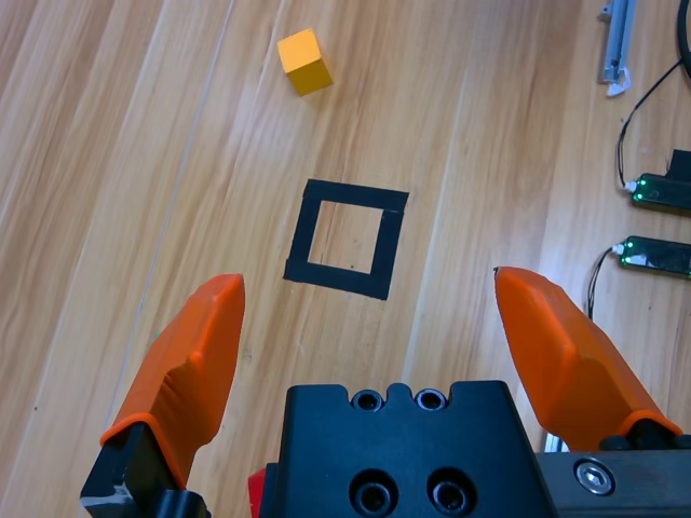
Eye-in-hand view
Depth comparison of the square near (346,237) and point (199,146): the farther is point (199,146).
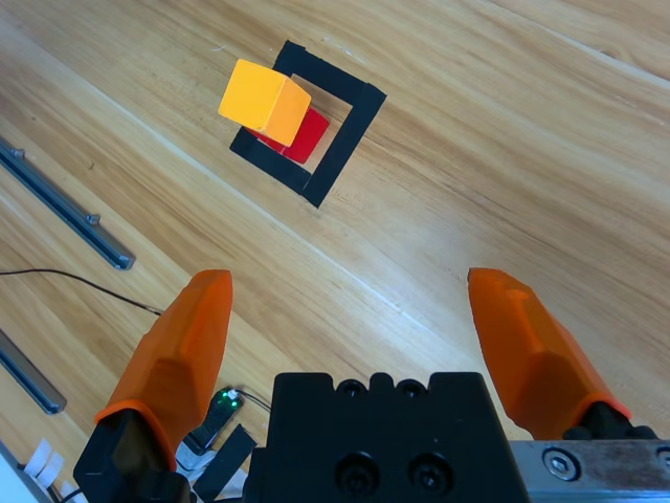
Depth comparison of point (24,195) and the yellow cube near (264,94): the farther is point (24,195).
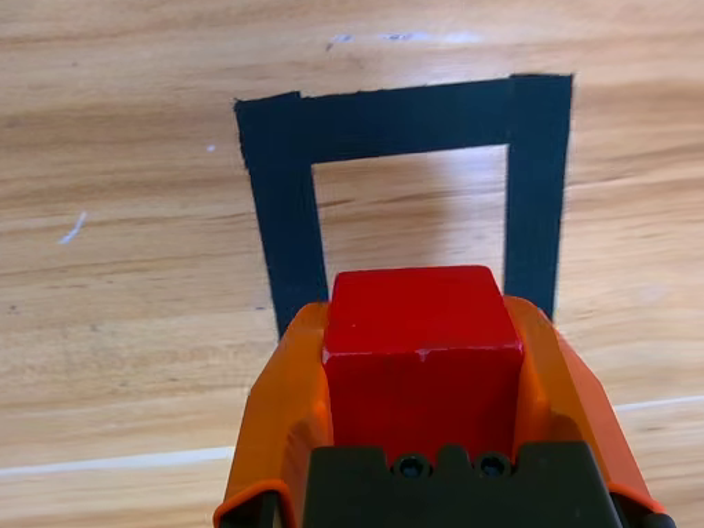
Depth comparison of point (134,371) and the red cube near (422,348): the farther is point (134,371).
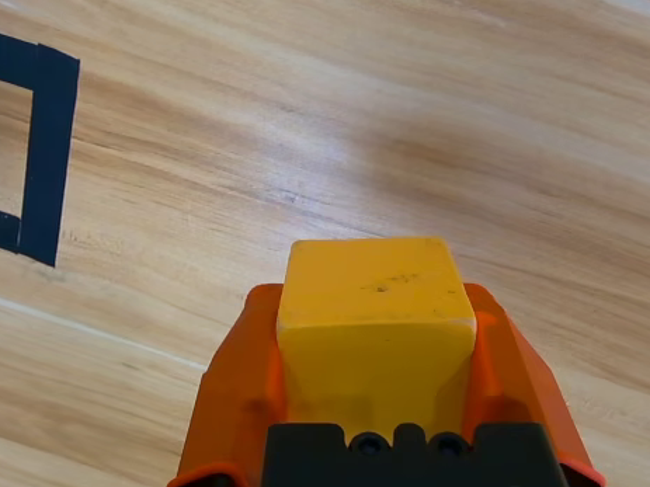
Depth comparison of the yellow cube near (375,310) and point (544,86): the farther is point (544,86).
